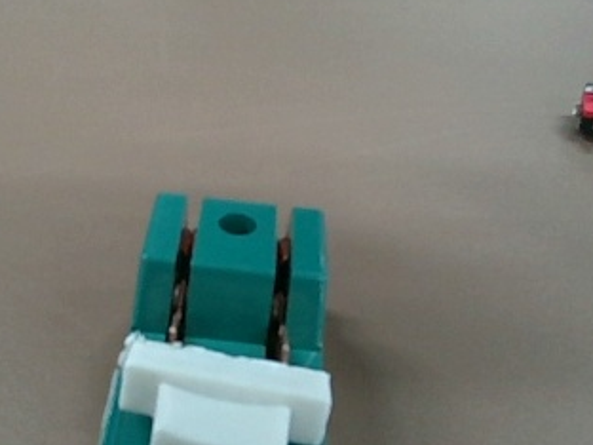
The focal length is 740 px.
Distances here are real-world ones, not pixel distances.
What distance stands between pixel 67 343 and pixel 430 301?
0.367ft

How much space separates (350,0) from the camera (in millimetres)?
471

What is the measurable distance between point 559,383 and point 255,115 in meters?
0.173

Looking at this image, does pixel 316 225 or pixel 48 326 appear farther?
pixel 48 326

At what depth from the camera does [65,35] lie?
37.7 cm

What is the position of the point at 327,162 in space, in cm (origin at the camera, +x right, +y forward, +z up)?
(1.2, 30.1, 2.4)

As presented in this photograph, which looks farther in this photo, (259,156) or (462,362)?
(259,156)

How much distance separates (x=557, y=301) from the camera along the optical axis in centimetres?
24.5

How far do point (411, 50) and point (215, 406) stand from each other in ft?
1.048

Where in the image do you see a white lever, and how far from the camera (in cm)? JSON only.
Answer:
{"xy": [225, 407], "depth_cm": 12.7}

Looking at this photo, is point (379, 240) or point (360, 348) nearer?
point (360, 348)

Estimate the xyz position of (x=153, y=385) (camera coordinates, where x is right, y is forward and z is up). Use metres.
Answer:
(-0.026, 0.129, -0.029)

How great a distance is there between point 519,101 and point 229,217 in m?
0.239

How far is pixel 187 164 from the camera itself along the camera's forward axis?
28.5 centimetres

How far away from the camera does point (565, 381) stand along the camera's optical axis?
0.705 feet

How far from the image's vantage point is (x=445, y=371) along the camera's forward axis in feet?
0.693

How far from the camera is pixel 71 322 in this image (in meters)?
0.205

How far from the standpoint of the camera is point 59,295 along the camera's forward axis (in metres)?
0.213
